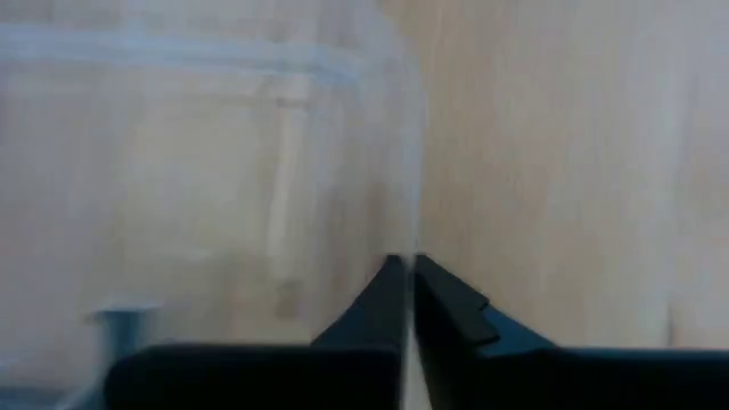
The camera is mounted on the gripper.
Find the real distance, not the image one, between pixel column 636, row 268 and pixel column 366, row 182. [mm] Reply in plain English.
84 millimetres
What is the distance between the camera and pixel column 87, row 120, in mm? Reply in plain English.
It's about 108 millimetres away.
How far away does pixel column 218, row 66 sit from the point where this was shot, in mm? Reply in plain English.
Maybe 111 millimetres.
